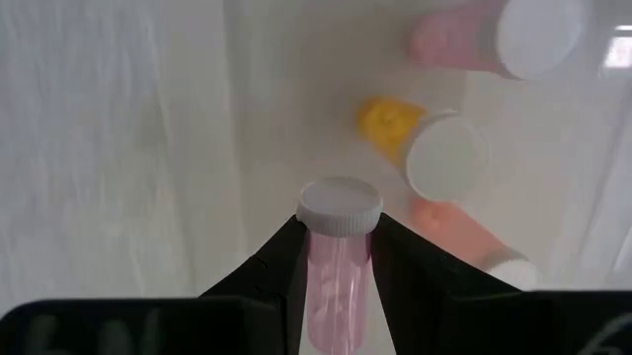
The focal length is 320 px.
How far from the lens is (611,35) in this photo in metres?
0.155

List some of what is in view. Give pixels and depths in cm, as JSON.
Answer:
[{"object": "white cap", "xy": [340, 206], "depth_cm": 9.2}]

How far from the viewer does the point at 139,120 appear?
13.9cm

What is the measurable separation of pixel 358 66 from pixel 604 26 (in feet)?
0.398

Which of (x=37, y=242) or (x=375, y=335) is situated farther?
(x=375, y=335)

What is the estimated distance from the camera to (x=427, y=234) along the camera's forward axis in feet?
0.505

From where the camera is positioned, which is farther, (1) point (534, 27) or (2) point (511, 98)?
(2) point (511, 98)

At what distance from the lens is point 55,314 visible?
3.5 centimetres

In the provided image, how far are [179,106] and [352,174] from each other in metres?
0.085

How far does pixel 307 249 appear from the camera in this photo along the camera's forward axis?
0.091 m

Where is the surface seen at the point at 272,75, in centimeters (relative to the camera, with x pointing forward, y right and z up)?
(14.0, -1.8, 4.4)

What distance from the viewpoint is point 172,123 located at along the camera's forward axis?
0.142m

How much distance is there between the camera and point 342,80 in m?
0.145

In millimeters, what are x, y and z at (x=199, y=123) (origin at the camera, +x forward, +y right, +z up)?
(143, -51, 23)

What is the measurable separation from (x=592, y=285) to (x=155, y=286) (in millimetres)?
269

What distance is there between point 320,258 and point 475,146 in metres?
0.057

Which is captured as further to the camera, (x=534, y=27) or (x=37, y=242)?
(x=37, y=242)

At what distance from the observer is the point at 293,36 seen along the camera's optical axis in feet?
0.447
